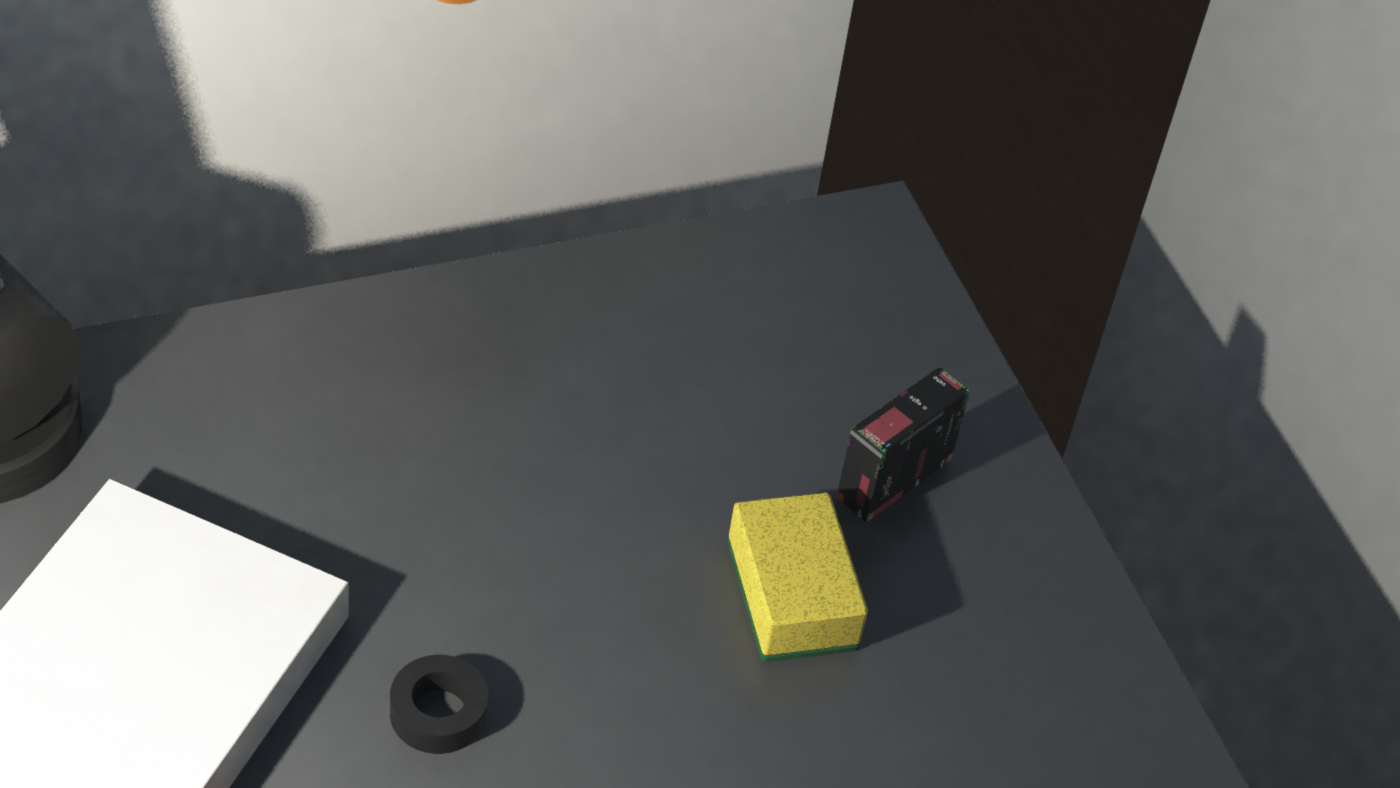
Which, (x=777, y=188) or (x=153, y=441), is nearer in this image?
(x=153, y=441)

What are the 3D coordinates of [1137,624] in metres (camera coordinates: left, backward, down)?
(-0.273, -1.579, 0.144)

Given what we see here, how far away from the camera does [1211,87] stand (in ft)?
6.029

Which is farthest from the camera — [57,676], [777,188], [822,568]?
[777,188]

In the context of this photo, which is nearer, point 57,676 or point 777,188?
point 57,676

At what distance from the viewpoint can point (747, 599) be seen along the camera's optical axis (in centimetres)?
155.0

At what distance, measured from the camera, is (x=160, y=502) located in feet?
4.986

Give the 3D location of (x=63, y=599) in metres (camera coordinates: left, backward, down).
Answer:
(0.369, -1.465, 0.119)

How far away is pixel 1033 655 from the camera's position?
5.101ft

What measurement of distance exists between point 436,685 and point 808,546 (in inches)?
9.50

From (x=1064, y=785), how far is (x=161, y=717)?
52.6 centimetres

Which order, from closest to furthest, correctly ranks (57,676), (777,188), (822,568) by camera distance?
(57,676) < (822,568) < (777,188)

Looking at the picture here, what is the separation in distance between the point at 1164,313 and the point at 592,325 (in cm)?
51.2

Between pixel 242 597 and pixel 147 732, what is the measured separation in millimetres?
106

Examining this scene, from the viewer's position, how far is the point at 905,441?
157.5 centimetres

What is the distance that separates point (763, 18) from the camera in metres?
1.865

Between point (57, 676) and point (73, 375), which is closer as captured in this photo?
point (57, 676)

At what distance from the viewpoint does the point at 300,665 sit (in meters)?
1.470

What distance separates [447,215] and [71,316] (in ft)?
0.939

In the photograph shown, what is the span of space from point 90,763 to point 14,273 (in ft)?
1.017

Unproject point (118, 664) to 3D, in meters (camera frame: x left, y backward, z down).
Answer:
(0.331, -1.439, 0.154)

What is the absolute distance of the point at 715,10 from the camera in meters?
1.842

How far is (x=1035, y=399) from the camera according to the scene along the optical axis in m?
2.523
